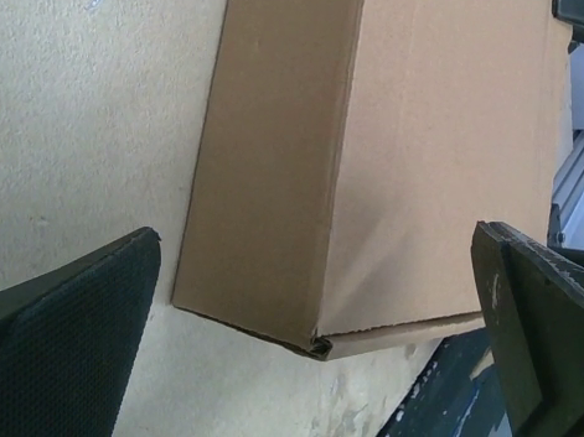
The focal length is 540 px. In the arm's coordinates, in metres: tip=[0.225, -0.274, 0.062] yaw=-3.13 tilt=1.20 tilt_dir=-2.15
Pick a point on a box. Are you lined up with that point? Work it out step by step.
Box: at (381, 136)
Where the gripper would land, going straight down: (302, 228)
Gap right in the picture ≈ 0.026 m
Gap up in the picture ≈ 0.027 m
Picture right, in the arm's axes = (cos(yaw), sin(yaw)) = (cos(-3.13), sin(-3.13)) = (-1.000, -0.012)
Picture up, in the arm's axes = (-sin(yaw), cos(yaw)) = (0.012, -1.000)
Move = gap right * picture right + gap up * picture up = 0.026 * (-1.000, -0.012) + 0.027 * (0.012, -1.000) = (-0.026, -0.027) m
New position = tip + move = (0.225, -0.274) + (-0.026, -0.027) = (0.199, -0.301) m
Length of the move = sqrt((-0.026)^2 + (-0.027)^2) = 0.037 m
Lined up (within 0.02 m)? 0.037 >= 0.02, so no
